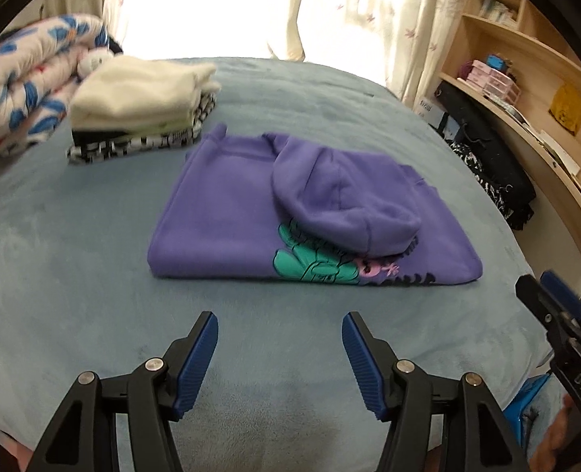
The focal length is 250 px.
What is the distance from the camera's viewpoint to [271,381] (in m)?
0.197

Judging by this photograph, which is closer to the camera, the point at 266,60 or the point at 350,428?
the point at 350,428

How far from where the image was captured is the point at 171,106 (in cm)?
34.8

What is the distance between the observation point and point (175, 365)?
0.071 meters

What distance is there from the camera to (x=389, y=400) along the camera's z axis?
0.201 ft

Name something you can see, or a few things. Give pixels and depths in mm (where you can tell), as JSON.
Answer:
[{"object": "rolled quilt", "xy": [9, 98]}, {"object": "purple hoodie", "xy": [230, 222], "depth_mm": 302}, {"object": "wide bed", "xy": [76, 263], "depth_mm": 223}]

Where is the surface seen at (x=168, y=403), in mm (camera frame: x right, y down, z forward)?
(-37, 50, 56)

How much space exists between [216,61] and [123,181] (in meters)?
0.902

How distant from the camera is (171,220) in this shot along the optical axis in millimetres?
281

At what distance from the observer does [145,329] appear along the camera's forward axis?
0.201 m

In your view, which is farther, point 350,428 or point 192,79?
point 192,79

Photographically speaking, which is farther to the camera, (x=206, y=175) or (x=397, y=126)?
(x=397, y=126)

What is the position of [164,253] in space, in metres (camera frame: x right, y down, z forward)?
(-0.138, 0.017, 0.246)

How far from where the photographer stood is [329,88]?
0.809 meters

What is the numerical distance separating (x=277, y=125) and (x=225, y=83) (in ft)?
1.010

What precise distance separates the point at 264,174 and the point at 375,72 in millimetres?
1250

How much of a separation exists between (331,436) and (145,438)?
0.200 meters

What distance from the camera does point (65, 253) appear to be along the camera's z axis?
0.742 feet
